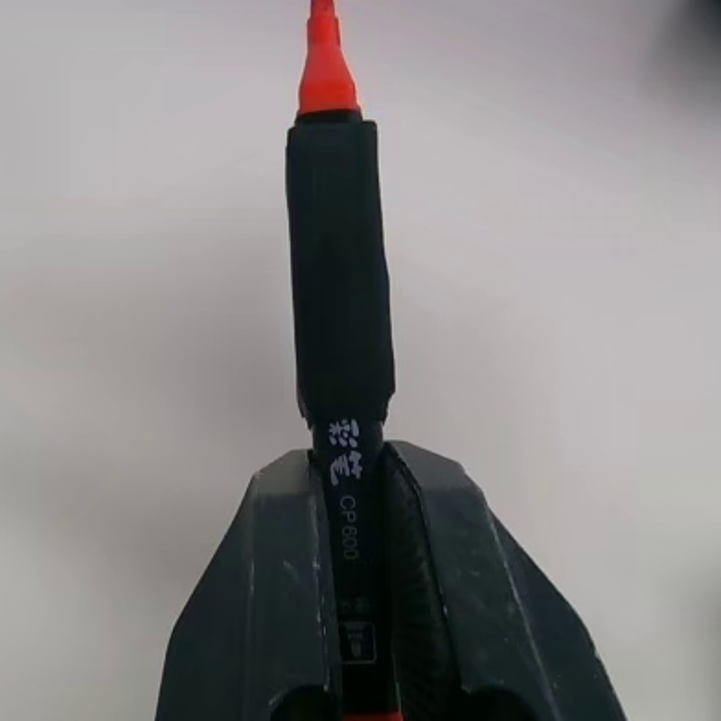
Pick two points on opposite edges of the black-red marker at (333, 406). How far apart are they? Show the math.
True size: about 1.1 cm
Edge pixels: (303, 408), (387, 403)
Apparent size = sqrt((387 - 303)^2 + (408 - 403)^2) = 84 px
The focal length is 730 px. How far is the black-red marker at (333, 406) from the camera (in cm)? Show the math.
Depth = focal length * true size / apparent size = 730 * 1.1 / 84 = 9.6 cm
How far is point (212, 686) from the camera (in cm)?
6.0
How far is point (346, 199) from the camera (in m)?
0.096
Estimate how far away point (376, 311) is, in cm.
9.4
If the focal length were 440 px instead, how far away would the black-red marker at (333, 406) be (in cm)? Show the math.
Depth = focal length * true size / apparent size = 440 * 1.1 / 84 = 5.8 cm
